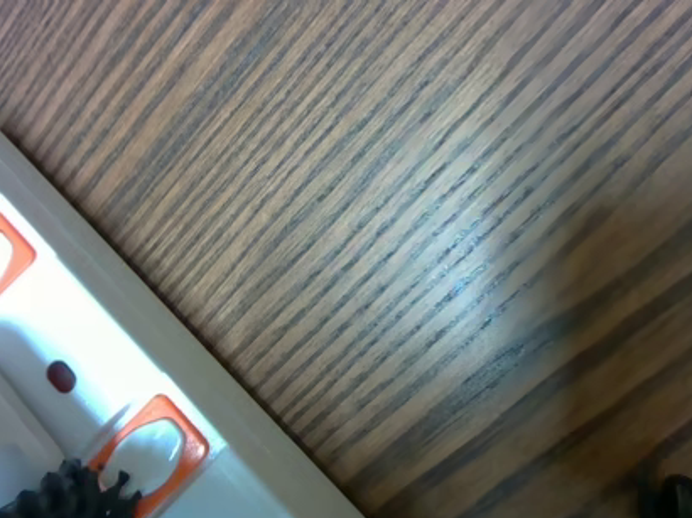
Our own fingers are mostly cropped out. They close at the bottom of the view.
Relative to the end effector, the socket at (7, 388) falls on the left.
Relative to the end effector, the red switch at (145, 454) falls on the left.
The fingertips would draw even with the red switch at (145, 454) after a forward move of 1.0 cm.
